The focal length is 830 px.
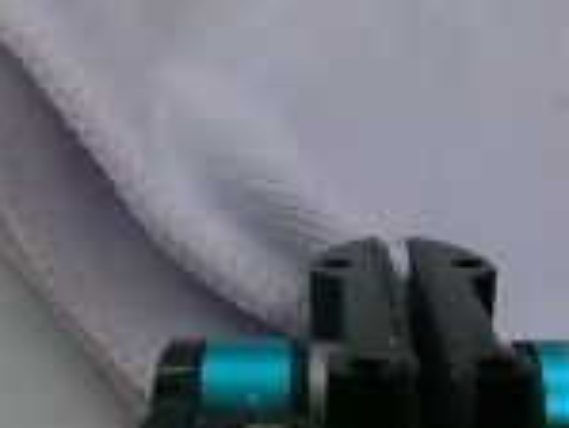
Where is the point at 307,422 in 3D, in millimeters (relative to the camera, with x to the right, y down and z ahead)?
(2, 18, 72)

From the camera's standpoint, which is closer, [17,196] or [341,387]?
[341,387]

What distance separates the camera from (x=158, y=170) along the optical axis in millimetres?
111

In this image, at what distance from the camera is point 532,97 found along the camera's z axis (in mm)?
176

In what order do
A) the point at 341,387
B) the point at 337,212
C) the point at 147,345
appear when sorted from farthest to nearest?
the point at 337,212 > the point at 147,345 > the point at 341,387

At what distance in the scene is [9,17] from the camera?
10.9 centimetres

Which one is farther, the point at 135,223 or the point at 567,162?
the point at 567,162

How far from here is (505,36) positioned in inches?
7.30

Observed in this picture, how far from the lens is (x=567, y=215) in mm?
159

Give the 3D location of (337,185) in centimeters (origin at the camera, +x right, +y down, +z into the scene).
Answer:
(0.9, -0.5, 14.5)

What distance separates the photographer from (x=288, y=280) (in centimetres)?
10.7

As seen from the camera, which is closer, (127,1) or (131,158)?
(131,158)

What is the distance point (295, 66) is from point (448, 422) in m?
0.101

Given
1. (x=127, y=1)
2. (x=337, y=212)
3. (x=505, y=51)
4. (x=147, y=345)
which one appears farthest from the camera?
(x=505, y=51)

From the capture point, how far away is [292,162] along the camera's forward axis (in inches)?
5.29

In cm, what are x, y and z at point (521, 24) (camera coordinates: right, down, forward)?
(5.3, -4.2, 18.8)

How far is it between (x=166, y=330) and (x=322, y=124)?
63 mm

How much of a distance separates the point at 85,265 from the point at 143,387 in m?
0.018

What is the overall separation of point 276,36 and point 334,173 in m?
0.038

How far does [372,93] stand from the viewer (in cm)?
16.7

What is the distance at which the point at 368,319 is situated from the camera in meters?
0.086

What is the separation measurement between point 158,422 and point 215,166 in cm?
5.1

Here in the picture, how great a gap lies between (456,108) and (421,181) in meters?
0.024
